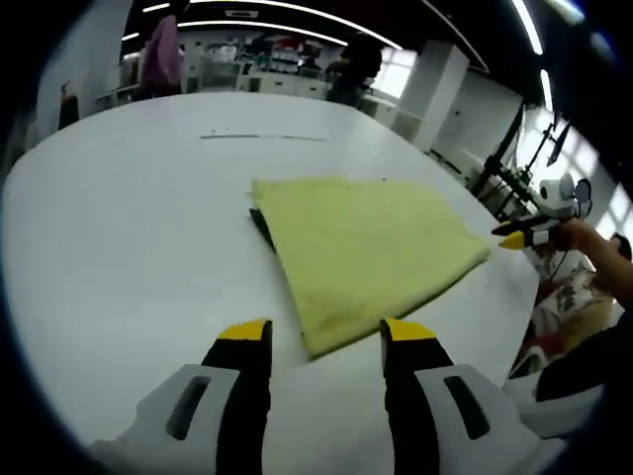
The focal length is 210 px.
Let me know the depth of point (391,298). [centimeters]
18.7 centimeters
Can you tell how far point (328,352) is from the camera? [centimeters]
14.4 centimeters
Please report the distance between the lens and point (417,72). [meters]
3.108 meters
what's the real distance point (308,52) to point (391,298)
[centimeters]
571.8 centimeters
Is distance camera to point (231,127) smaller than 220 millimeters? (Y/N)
N
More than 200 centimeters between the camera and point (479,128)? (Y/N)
Y
